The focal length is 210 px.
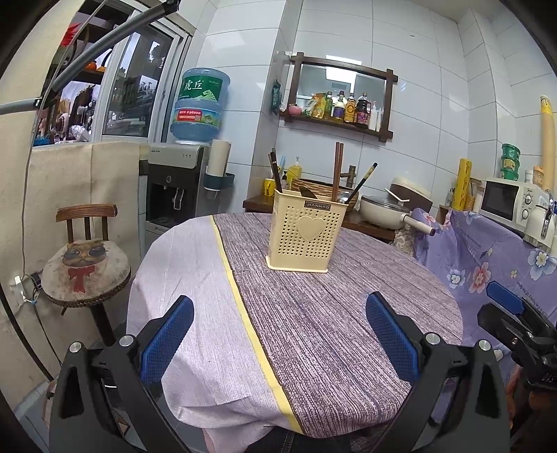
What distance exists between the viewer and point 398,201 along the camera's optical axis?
3.377 ft

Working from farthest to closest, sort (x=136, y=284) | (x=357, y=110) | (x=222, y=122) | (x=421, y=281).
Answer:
(x=357, y=110) > (x=222, y=122) > (x=421, y=281) > (x=136, y=284)

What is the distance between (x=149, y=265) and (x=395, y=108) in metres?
1.599

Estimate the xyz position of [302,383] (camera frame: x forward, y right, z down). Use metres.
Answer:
(0.186, 0.025, 0.158)

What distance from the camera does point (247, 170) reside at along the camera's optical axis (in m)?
1.080

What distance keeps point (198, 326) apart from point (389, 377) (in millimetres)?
248

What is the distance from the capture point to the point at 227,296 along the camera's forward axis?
1.029ft

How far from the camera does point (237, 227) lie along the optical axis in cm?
61.8

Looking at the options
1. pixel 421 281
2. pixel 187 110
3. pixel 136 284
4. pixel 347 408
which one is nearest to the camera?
pixel 347 408

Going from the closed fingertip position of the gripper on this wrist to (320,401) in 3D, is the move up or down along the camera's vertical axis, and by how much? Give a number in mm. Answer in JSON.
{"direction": "down", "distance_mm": 133}

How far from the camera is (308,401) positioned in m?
0.163

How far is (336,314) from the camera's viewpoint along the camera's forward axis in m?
0.314

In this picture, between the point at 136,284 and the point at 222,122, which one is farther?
the point at 222,122

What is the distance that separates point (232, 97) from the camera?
97.5 centimetres

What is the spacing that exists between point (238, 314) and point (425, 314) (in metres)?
0.351

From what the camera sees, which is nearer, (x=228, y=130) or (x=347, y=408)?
(x=347, y=408)

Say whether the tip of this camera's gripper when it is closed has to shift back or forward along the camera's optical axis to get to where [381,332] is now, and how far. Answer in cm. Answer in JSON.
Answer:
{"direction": "back", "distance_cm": 4.4}

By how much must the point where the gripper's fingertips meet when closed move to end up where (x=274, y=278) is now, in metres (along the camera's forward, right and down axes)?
(0.261, -0.008, 0.048)

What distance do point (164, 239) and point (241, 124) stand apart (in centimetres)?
81.6

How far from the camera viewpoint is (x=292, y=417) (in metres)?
0.148

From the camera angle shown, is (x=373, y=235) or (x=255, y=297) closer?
(x=255, y=297)

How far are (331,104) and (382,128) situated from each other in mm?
369

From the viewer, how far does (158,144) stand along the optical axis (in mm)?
852

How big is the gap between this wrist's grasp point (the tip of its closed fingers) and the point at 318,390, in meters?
0.143

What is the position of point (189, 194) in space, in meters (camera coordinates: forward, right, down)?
(0.890, -0.401, -0.179)

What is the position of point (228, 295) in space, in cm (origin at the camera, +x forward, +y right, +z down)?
(31.6, -7.9, 9.5)

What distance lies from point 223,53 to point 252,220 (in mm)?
1062
